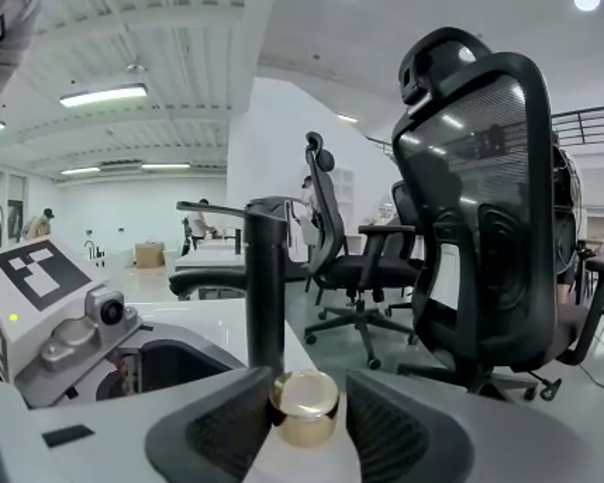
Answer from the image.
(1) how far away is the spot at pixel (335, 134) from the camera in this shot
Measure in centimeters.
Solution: Roughly 382.3 cm from the viewpoint.
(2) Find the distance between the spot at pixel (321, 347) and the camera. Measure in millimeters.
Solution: Depth: 1070 mm.
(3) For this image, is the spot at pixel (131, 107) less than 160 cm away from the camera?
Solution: No
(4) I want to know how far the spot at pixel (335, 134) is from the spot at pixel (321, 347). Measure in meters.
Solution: Estimated: 3.804 m.
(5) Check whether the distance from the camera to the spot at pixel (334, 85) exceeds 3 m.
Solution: Yes
